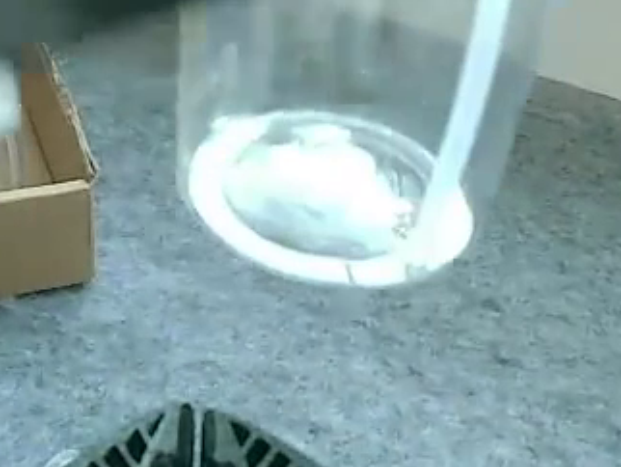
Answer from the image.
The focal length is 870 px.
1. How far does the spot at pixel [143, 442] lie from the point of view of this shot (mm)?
114 mm
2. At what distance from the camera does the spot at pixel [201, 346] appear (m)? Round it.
0.28 m
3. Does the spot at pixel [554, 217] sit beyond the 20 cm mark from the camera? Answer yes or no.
Yes
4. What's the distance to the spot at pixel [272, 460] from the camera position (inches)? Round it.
4 in
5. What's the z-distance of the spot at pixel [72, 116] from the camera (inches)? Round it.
12 in
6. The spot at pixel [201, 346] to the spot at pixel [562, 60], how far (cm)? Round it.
26 cm
